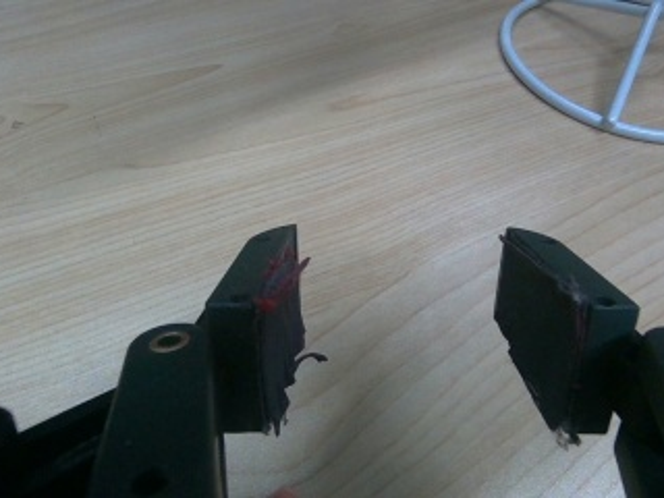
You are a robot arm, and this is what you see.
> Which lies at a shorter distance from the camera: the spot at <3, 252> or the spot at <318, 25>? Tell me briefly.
The nearer one is the spot at <3, 252>.
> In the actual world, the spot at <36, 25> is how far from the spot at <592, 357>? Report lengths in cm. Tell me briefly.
It's about 29.7 cm.
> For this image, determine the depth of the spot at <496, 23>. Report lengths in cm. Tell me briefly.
I'd say 24.9 cm.
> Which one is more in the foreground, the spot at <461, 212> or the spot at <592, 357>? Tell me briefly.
It's the spot at <592, 357>.
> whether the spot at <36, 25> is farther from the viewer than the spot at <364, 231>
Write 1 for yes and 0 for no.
1
